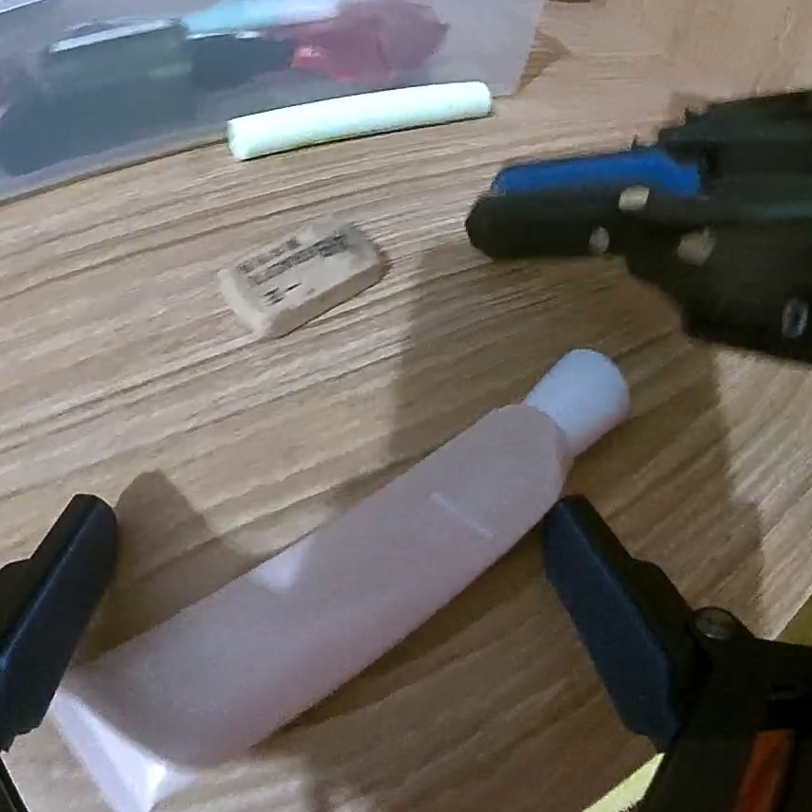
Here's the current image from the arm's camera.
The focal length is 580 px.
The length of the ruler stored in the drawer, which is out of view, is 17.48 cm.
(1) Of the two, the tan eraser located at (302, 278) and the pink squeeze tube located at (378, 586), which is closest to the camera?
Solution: the pink squeeze tube
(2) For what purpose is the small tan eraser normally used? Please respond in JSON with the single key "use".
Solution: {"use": "removing pencil marks from paper"}
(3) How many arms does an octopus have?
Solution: An octopus has eight arms.
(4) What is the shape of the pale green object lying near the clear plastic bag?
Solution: It is a long, thin cylinder.
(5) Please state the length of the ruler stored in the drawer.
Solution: 17.48 cm
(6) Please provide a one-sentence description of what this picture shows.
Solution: The picture shows a pale pink squeeze tube with a white cap, a tan eraser and a pale green stick on a wood-grain surface, with dark gripper parts at the edges and a clear plastic bag of items in the background.
